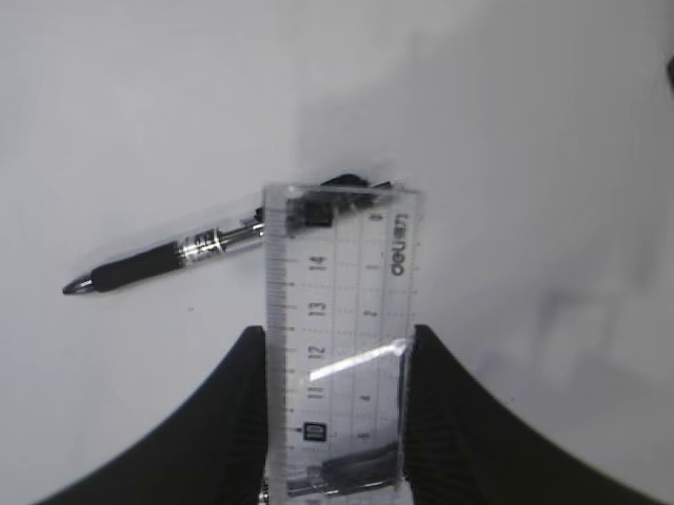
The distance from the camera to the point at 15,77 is 226mm.
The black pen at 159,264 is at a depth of 217mm.
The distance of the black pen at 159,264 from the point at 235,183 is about 46mm.
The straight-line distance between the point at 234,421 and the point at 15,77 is 215mm.
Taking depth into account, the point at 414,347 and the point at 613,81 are 162mm apart.
